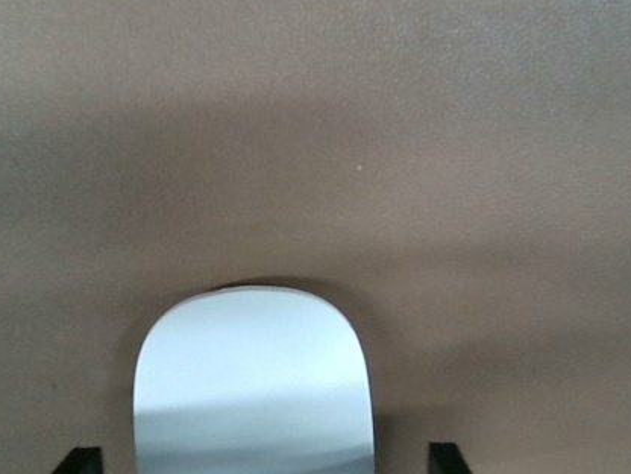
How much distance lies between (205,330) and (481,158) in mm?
79

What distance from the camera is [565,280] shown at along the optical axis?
156mm

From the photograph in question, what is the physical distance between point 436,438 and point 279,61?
0.11 meters

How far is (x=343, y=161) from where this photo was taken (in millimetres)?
143

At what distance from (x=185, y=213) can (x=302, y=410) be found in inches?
2.20

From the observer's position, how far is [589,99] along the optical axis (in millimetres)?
144

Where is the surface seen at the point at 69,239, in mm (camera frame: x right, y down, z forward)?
(-60, 1, 142)

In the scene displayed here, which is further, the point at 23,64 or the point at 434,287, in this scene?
the point at 434,287

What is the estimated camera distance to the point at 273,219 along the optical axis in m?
0.14

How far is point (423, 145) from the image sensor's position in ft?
0.47

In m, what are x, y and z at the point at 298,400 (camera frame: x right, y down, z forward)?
(-0.004, 0.040, 0.143)

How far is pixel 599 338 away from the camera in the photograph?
16.1 cm

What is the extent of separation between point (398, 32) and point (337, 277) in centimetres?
6.1

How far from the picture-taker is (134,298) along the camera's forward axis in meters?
0.15

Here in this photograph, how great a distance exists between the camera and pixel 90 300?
0.482 feet

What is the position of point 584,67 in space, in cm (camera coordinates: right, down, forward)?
(6.5, -4.1, 14.1)

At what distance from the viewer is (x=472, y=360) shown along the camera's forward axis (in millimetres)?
160

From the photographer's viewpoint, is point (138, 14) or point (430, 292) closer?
point (138, 14)

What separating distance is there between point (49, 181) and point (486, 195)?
10.7 centimetres

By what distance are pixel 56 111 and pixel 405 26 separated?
83 millimetres
